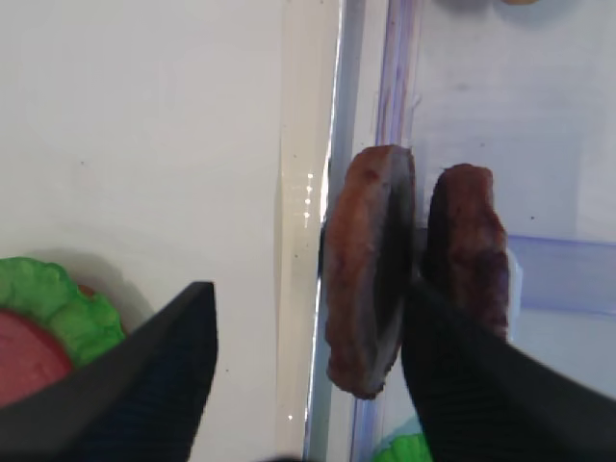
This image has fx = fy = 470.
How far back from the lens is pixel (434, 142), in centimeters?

22.2 centimeters

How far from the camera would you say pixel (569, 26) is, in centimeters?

21.0 centimeters

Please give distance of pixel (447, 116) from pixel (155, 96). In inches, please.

5.6 inches

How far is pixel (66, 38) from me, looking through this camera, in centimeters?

23.7 centimeters

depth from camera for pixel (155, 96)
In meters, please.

0.234 meters

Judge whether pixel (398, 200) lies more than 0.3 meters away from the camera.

No

